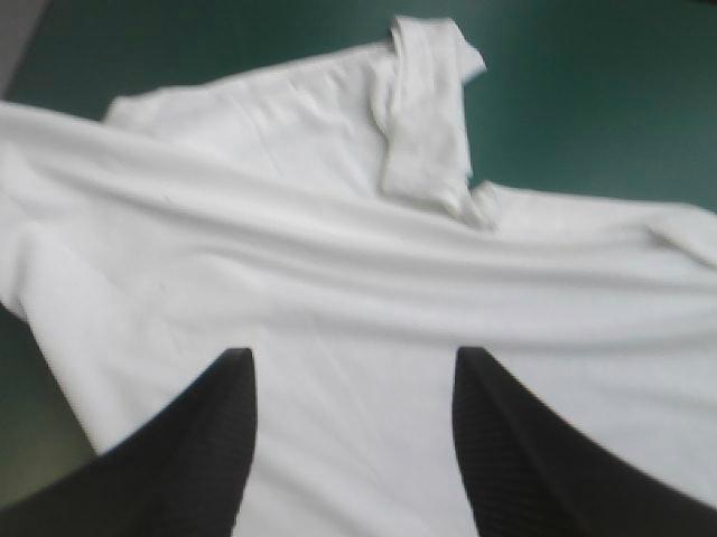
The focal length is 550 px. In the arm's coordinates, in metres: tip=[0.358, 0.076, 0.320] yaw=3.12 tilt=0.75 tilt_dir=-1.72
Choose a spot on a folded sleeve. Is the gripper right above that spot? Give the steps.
Folded sleeve: pixel (426, 124)
Going straight down, the gripper lands at: (314, 437)
Offset right in the picture ≈ 0.091 m
Offset up in the picture ≈ 0.238 m
Picture right, in the arm's axes = (cos(yaw), sin(yaw)) = (cos(3.12), sin(3.12)) = (-1.000, 0.022)
Picture up, in the arm's axes = (-sin(yaw), cos(yaw)) = (-0.022, -1.000)
Move = offset right * picture right + offset up * picture up = 0.091 * (-1.000, 0.022) + 0.238 * (-0.022, -1.000) = (-0.096, -0.236) m
New position = tip + move = (0.358, 0.076) + (-0.096, -0.236) = (0.262, -0.160) m
Distance to move = sqrt((-0.096)^2 + (-0.236)^2) = 0.255 m
Lined up (within 0.02 m)? 0.255 >= 0.02, so no
